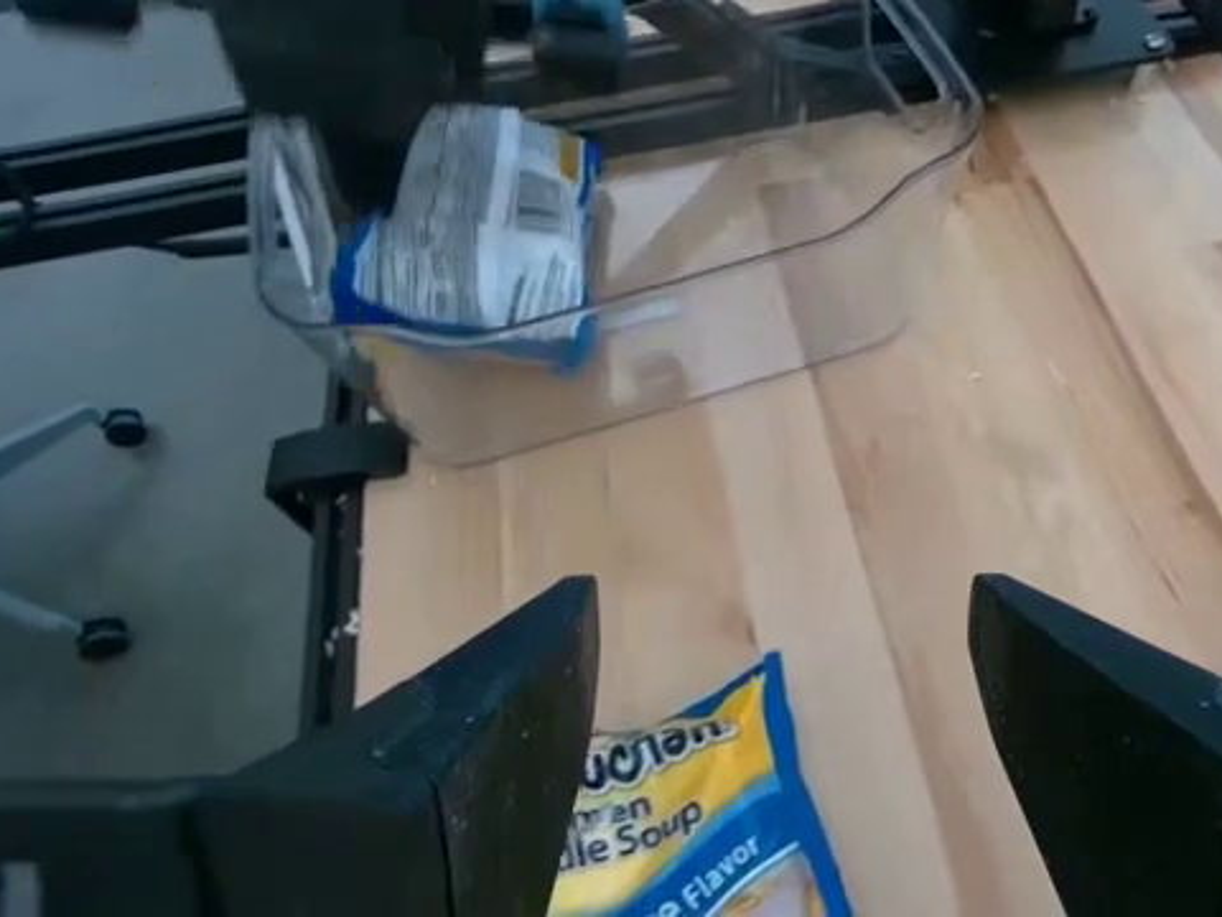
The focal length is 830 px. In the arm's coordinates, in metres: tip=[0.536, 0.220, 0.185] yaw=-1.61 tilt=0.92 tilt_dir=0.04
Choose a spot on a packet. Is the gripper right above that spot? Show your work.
Packet: pixel (459, 268)
Spot straight below the gripper: (806, 812)
Error right in the image ~ -0.117 m
Error up in the image ~ 0.181 m
Image right, in the arm's axes = (cos(yaw), sin(yaw)) = (cos(-1.61), sin(-1.61)) = (-0.039, -0.999)
Image up, in the arm's axes = (-sin(yaw), cos(yaw)) = (0.999, -0.039)
Move = error right * image right + error up * image up = -0.117 * (-0.039, -0.999) + 0.181 * (0.999, -0.039) = (0.185, 0.110) m
New position = tip + move = (0.536, 0.220) + (0.185, 0.110) = (0.721, 0.330) m
Distance to move = sqrt(0.185**2 + 0.110**2) = 0.215 m
Lined up (within 0.02 m)? 0.215 >= 0.02, so no
